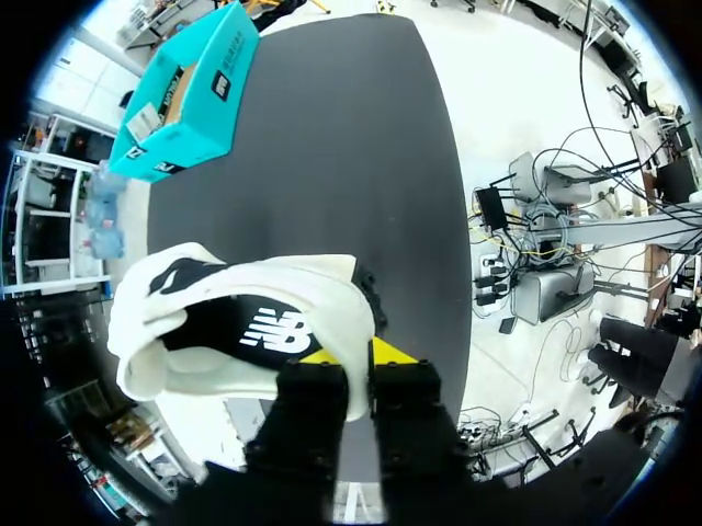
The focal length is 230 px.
Quick one: depth of the spot at pixel [464, 174]? -> 37.9 inches
please estimate depth for the spot at pixel [296, 395] -> 2.8 inches
How far from the camera would you say the spot at pixel [240, 387] is? -> 4.2 inches
Please verify whether the lens is less than 9.4 inches from the spot at pixel [206, 235]. -> no
Which has the larger distance to the camera, the spot at pixel [307, 302] or the spot at pixel [244, 346]? -> the spot at pixel [244, 346]
How far would I have to move to get from the spot at pixel [307, 302] to the spot at pixel [464, 174] in a straight line? -> 43.0 inches
Camera-to-spot at pixel [493, 424] range? -> 42.5 inches
Give the 3D distance separating the spot at pixel [206, 235] and the spot at pixel [493, 424]. -> 73.7 inches
